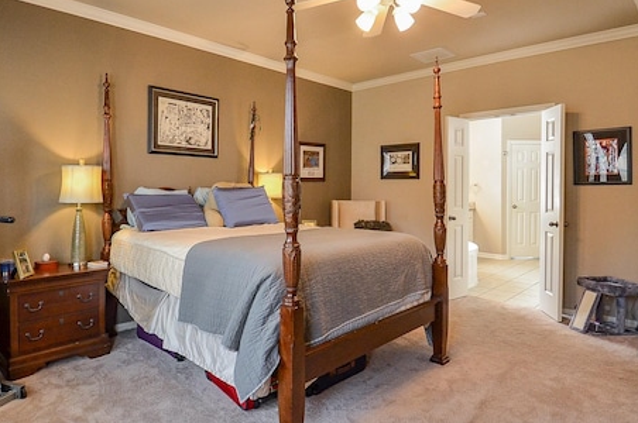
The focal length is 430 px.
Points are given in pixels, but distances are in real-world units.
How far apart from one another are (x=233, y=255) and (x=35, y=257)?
1.99 m

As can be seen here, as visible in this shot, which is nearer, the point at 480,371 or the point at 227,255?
the point at 227,255

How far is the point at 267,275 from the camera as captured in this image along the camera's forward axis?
2086 millimetres

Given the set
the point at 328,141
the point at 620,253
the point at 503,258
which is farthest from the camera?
the point at 503,258

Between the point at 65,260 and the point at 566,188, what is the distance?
4.72m

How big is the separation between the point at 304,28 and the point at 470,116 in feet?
7.45

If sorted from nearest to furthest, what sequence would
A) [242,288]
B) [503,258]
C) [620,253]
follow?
1. [242,288]
2. [620,253]
3. [503,258]

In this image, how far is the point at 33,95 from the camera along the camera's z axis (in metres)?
3.26

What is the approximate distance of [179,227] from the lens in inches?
138

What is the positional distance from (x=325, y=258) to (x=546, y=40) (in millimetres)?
3592

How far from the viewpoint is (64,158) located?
11.3 feet

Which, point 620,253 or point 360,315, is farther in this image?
point 620,253

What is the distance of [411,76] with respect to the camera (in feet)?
18.1

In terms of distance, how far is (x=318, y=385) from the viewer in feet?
8.77

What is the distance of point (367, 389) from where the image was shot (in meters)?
2.70

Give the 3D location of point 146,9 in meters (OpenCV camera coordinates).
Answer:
(-1.43, -1.67, 3.55)

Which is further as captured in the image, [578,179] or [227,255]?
[578,179]

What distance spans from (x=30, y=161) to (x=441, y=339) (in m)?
3.36

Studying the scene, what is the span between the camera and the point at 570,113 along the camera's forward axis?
4400 mm

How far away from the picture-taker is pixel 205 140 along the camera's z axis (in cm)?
437

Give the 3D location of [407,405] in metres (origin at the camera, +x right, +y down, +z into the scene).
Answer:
(0.51, 1.12, 2.50)

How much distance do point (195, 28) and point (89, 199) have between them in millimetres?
1867

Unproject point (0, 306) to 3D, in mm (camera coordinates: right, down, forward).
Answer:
(-2152, 645, 2859)
